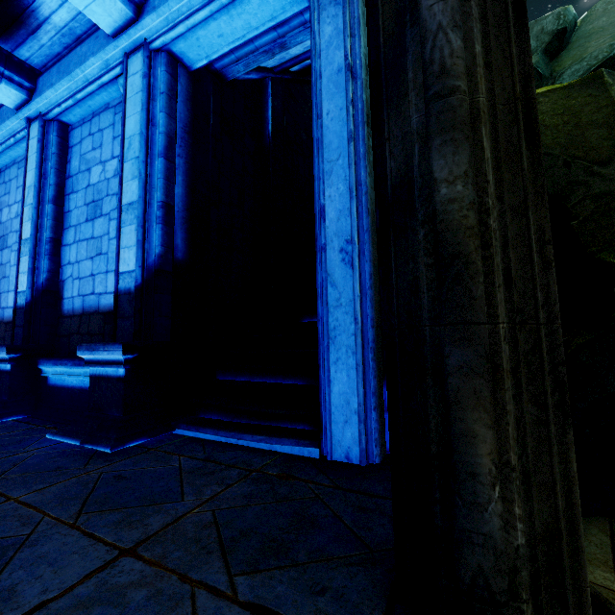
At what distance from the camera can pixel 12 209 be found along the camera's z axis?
7.00 metres

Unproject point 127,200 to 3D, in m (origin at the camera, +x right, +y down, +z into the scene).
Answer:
(-2.60, -1.55, 4.44)

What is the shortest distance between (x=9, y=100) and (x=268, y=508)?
8.35 metres

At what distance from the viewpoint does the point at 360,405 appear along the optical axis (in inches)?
116

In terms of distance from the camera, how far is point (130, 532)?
1948mm

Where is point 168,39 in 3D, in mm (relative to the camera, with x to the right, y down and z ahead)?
(-1988, -3831, 4402)

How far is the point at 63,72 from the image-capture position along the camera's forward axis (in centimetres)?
529

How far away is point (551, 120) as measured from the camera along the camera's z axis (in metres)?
2.85

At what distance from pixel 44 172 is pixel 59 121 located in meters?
1.09

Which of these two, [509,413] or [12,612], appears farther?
[12,612]

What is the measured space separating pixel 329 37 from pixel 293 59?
12.6 feet

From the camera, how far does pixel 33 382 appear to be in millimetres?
5449

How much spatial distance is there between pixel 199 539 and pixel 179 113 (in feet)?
17.6

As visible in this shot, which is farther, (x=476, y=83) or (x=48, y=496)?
(x=48, y=496)

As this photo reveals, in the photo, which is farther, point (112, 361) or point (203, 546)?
point (112, 361)

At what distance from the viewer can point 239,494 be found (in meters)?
2.41

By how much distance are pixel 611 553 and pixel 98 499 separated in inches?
129

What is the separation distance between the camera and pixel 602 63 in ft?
31.4

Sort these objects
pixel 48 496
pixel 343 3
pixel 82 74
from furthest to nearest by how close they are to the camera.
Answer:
1. pixel 82 74
2. pixel 343 3
3. pixel 48 496

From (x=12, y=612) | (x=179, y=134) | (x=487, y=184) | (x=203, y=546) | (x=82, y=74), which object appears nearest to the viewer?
(x=487, y=184)

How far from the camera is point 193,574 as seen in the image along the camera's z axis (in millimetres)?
1589

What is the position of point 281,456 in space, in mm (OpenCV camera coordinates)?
(-272, 1536, 3160)

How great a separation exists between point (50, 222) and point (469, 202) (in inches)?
284
